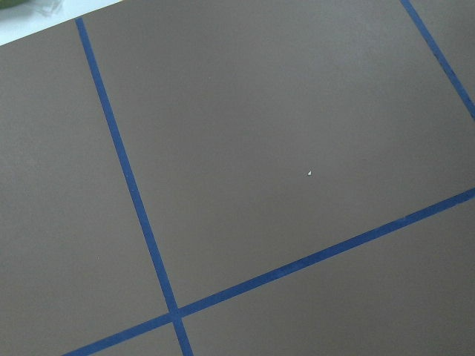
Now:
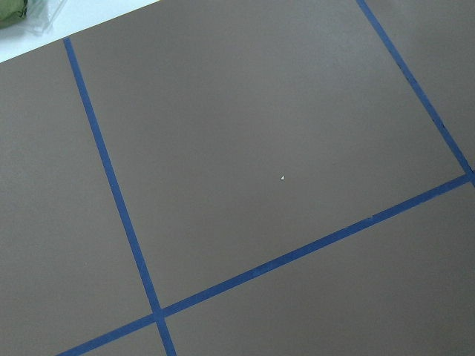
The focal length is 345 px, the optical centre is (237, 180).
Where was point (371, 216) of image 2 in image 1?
[404, 217]
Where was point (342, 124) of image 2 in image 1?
[374, 117]
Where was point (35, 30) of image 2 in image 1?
[44, 9]
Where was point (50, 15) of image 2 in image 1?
out of view
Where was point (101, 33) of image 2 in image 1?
[116, 13]
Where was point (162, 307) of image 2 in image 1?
[179, 306]
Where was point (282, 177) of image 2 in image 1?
[309, 173]
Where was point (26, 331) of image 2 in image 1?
[33, 329]
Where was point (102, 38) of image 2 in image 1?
[118, 19]
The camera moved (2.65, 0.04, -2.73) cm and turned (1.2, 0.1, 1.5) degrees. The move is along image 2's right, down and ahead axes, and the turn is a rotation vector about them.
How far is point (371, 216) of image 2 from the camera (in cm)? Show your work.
Match in image 1: (404, 217)
Lens distortion: small
Without the rotation = (404, 217) rotated by (-1.2, -0.1, -1.5) degrees = (405, 220)
Parallax in x = 405 - 371 = 34 px
Pixels from centre = 405 - 237 = 168 px
Depth = (focal length * move right - pixels from centre * move ahead) / parallax = (345 * 2.65 - 168 * (-2.73)) / 34 = (914.25 - (-458.64)) / 34 = 1372.89 / 34 = 40.4 cm
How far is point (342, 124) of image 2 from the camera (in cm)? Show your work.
Match in image 1: (374, 117)
Lens distortion: small
Without the rotation = (374, 117) rotated by (-1.2, -0.1, -1.5) degrees = (371, 121)
Parallax in x = 371 - 342 = 29 px
Pixels from centre = 371 - 237 = 134 px
Depth = (focal length * move right - pixels from centre * move ahead) / parallax = (345 * 2.65 - 134 * (-2.73)) / 29 = (914.25 - (-365.82)) / 29 = 1280.07 / 29 = 44.1 cm
